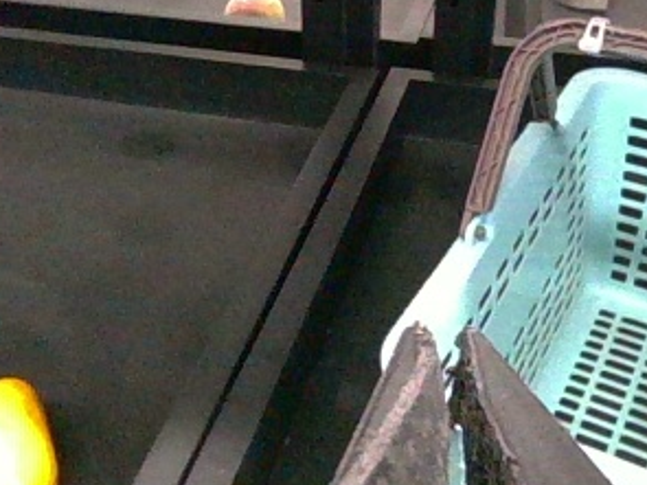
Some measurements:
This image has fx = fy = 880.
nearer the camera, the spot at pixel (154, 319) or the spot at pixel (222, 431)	The spot at pixel (222, 431).
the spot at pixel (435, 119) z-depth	93.1 centimetres.
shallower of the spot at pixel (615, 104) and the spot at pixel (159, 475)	The spot at pixel (159, 475).
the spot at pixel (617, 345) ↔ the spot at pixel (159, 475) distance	35.4 centimetres.
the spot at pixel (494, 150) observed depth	46.9 centimetres.
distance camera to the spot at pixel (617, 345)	66.8 centimetres.
